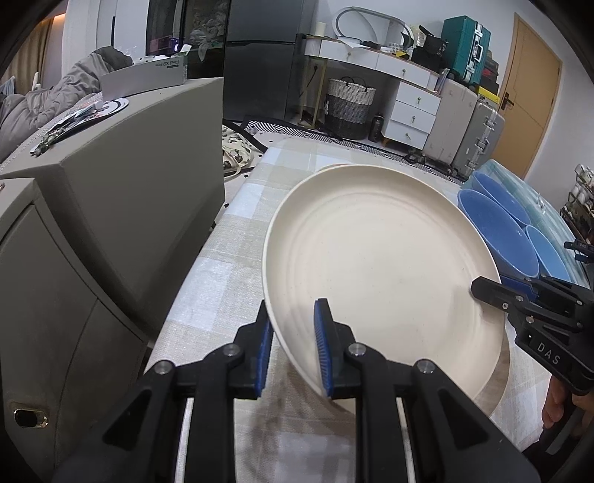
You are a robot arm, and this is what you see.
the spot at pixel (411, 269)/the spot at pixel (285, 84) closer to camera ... the spot at pixel (411, 269)
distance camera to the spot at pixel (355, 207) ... 17.6 cm
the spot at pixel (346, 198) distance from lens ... 17.6 cm
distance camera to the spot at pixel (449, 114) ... 119.8 cm
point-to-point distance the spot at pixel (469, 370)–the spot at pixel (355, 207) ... 15.6 cm
